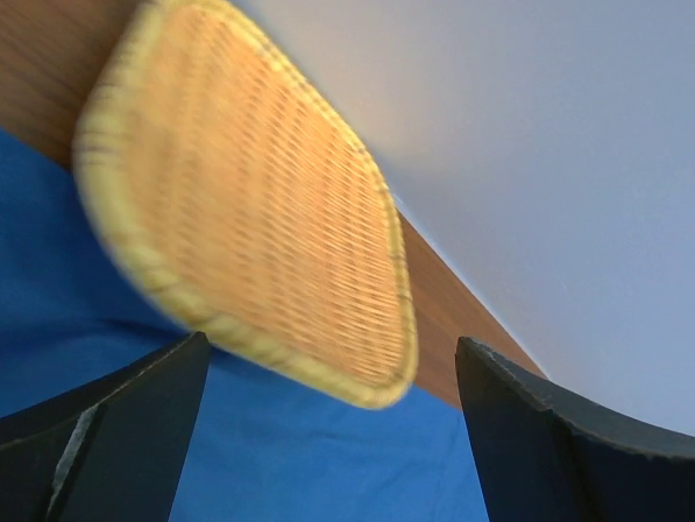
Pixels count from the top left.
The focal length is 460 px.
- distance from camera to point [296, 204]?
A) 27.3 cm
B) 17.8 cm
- A
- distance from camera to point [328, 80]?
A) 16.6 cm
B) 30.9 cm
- B
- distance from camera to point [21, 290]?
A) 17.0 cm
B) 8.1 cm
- A
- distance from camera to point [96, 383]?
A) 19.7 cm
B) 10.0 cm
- B
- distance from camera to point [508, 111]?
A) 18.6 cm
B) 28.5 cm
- B
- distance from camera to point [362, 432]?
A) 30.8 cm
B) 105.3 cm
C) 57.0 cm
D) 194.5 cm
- A
